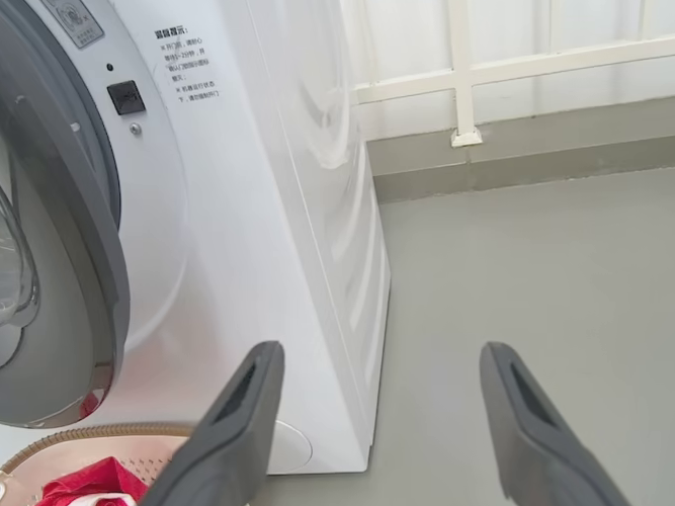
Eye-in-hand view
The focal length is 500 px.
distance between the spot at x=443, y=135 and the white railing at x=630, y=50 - 48 centimetres
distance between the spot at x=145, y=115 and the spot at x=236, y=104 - 8 centimetres
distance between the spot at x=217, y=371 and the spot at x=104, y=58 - 30 centimetres
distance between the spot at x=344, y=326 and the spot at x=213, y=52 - 31 centimetres
